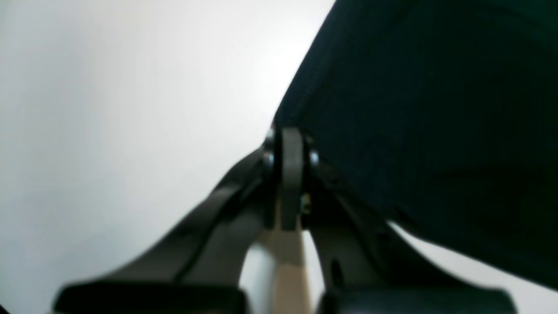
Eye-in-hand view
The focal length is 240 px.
the spot at pixel <125, 18> further from lens than the spot at pixel <50, 281>
Answer yes or no.
Answer:
yes
Give me the range from the camera to the spot at pixel <115, 24>.
Answer:
The depth of the spot at pixel <115, 24> is 12.9 cm.
I want to know how far the spot at pixel <139, 81> is from the camera.
Answer:
The estimated depth of the spot at pixel <139, 81> from the camera is 12.4 cm.
Along the viewing direction, how far away is the spot at pixel <126, 101>?
Answer:
The spot at pixel <126, 101> has a depth from the camera of 12.2 cm.
please estimate depth for the spot at pixel <267, 38>
Answer:
In camera coordinates, the spot at pixel <267, 38> has a depth of 13.0 cm.
